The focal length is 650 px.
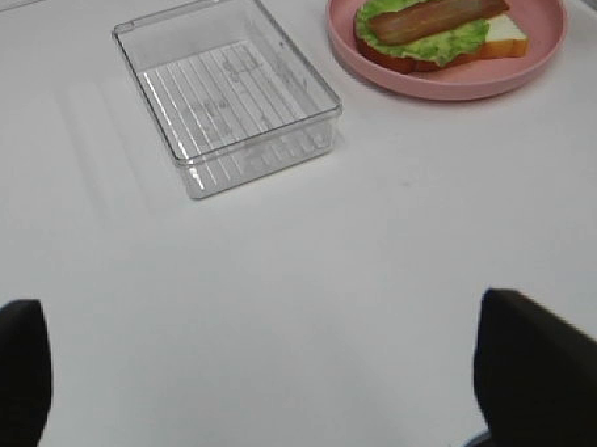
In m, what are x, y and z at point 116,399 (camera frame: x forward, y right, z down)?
(0.392, -0.109, 0.104)

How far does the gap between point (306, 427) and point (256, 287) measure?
0.10 metres

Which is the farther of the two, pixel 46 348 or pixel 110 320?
pixel 110 320

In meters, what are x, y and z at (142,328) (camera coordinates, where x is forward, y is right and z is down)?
(0.421, -0.101, 0.068)

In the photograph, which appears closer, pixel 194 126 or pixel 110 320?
pixel 110 320

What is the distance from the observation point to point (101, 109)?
55.5 centimetres

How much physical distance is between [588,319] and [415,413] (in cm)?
12.8

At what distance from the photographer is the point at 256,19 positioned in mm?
574

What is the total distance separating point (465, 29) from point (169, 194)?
296 mm

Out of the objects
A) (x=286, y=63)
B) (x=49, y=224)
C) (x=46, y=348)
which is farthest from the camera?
(x=286, y=63)

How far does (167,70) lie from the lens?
586mm

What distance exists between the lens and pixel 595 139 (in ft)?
1.70

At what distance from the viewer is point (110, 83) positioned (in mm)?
577

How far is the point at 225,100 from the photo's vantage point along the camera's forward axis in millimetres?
558

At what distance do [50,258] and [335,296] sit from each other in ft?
0.66

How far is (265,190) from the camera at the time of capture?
0.49 meters

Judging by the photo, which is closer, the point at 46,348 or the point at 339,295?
the point at 46,348

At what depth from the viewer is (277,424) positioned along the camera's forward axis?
382mm

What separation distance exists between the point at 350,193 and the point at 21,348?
1.296ft

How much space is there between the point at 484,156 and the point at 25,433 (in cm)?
45.2

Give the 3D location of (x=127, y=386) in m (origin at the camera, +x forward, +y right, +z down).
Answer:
(0.397, -0.103, 0.098)

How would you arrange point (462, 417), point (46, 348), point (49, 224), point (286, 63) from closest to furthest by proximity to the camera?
point (46, 348) → point (462, 417) → point (49, 224) → point (286, 63)

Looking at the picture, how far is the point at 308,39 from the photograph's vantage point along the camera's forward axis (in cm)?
61.0
